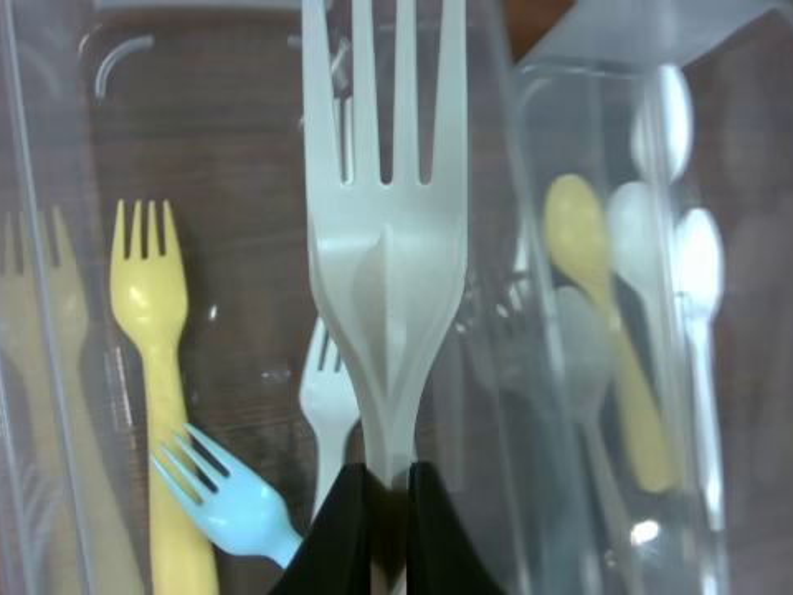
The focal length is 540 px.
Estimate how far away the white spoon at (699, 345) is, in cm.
28.1
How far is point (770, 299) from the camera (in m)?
0.31
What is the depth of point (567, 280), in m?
0.25
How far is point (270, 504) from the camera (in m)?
0.19
